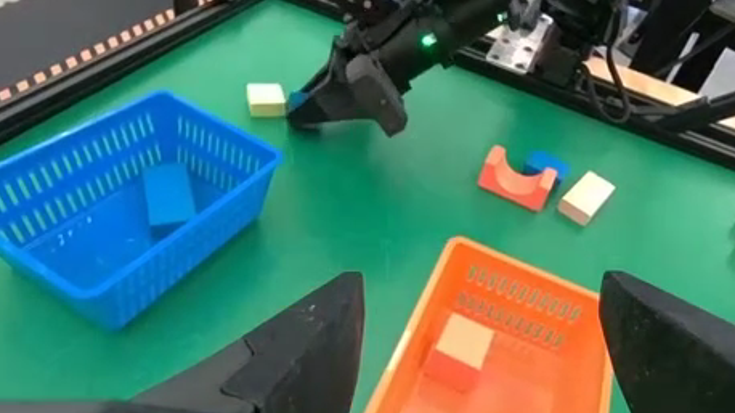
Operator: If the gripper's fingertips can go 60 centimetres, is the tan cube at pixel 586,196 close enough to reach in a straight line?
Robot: Yes.
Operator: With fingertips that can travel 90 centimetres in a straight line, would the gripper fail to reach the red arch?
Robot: No.
